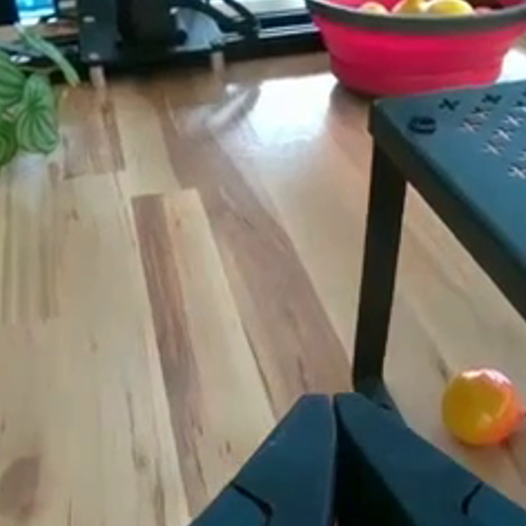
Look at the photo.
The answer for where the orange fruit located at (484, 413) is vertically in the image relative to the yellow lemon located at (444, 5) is down.
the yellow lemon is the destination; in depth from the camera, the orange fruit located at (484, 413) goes farther
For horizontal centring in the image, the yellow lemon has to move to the left.
